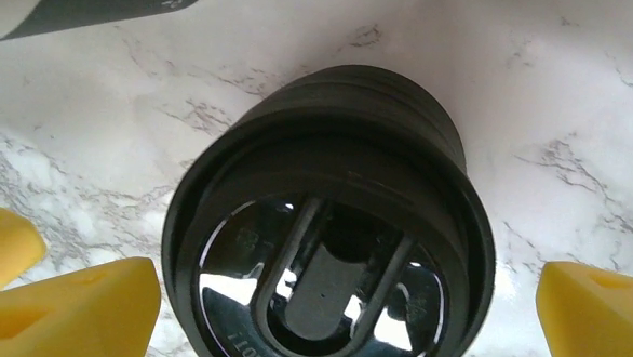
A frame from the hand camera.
- how far r the fingers from the top lid at [248, 248]
- 2.5 cm.
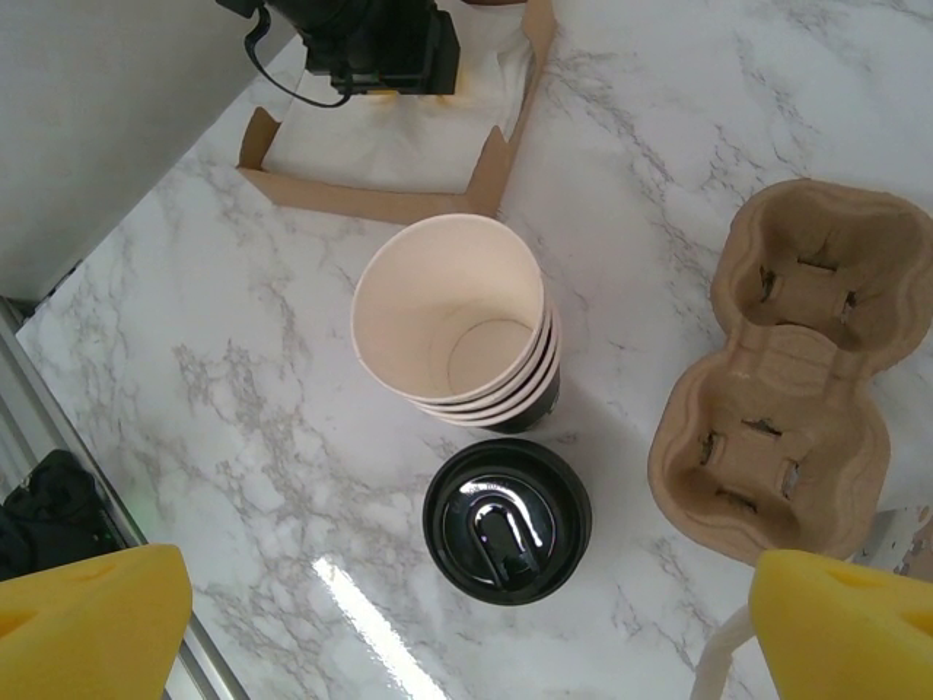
- how far r the fingers from the pulp carrier
1. 26.8 cm 2. 39.5 cm 3. 58.1 cm
- 1. 26.8 cm
